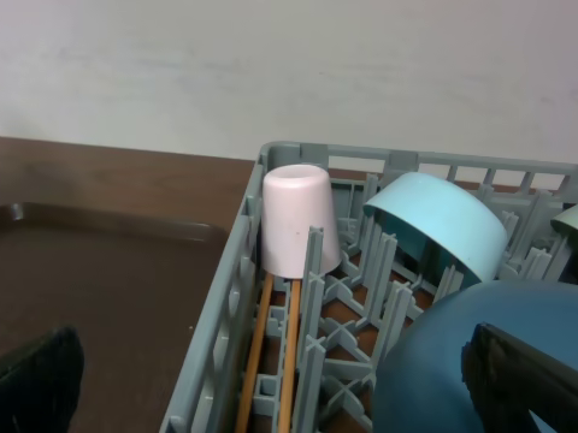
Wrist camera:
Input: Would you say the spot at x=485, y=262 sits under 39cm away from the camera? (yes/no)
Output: yes
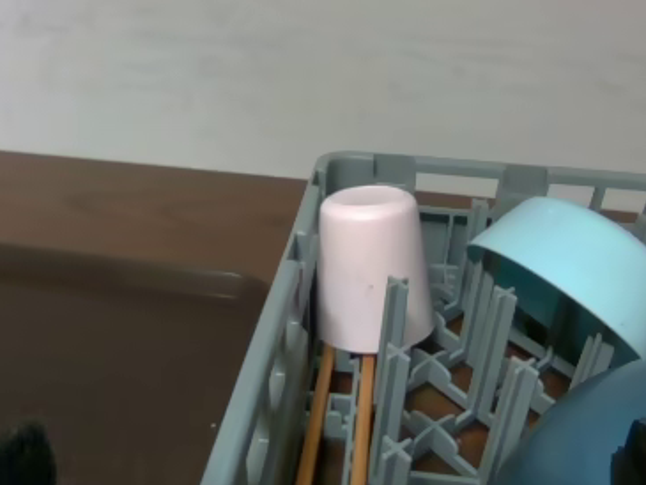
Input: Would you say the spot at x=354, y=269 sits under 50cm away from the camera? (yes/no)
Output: yes
